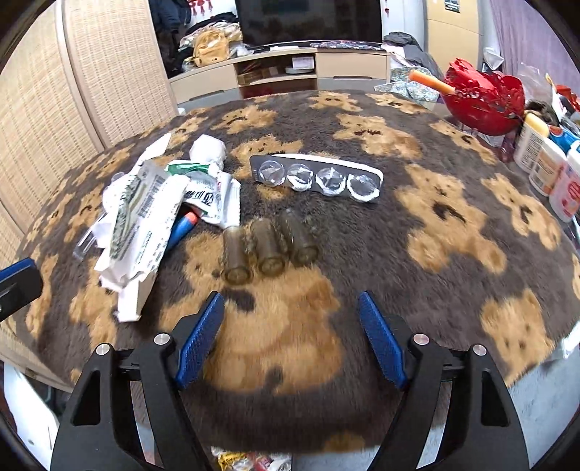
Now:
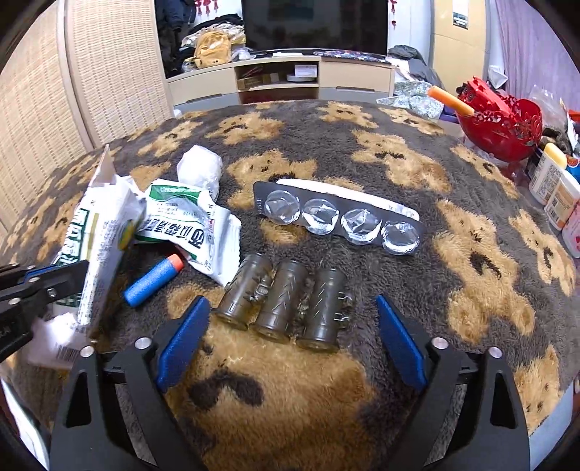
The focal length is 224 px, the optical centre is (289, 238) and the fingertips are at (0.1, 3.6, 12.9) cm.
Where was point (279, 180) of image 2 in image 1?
[271, 155]
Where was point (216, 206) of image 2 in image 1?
[222, 172]
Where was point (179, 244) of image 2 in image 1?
[194, 203]
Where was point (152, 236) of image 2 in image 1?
[173, 200]
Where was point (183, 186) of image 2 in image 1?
[196, 162]
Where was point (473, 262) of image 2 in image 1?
[436, 209]
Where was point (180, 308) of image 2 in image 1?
[196, 249]
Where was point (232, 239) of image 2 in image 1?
[234, 196]
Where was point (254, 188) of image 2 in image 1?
[250, 161]
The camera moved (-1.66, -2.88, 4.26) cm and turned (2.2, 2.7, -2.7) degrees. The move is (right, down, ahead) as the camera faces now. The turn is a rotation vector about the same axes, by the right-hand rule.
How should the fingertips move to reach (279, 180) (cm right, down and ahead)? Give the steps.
Match in image 1: (271, 155)
Lens distortion: too large to triangulate
Depth by eye ≈ 17.8 cm
Right of the camera = (x − centre x) × depth / focal length = (279 − 289) × 17.8 / 224 = -0.8 cm
Down from the camera = (y − centre y) × depth / focal length = (180 − 238) × 17.8 / 224 = -4.6 cm
From the fingertips = (right, down, depth) − fingertips = (-0.8, -4.6, 17.8) − (0.1, 3.6, 12.9) = (-0.9, -8.2, 4.9) cm
Would closing now pinch that exact spot? no
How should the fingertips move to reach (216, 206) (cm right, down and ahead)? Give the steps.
Match in image 1: (222, 172)
Lens distortion: too large to triangulate
Depth by eye ≈ 11.6 cm
Right of the camera = (x − centre x) × depth / focal length = (216 − 289) × 11.6 / 224 = -3.8 cm
Down from the camera = (y − centre y) × depth / focal length = (206 − 238) × 11.6 / 224 = -1.7 cm
From the fingertips = (right, down, depth) − fingertips = (-3.8, -1.7, 11.6) − (0.1, 3.6, 12.9) = (-3.9, -5.3, -1.3) cm
Would closing now pinch that exact spot? no
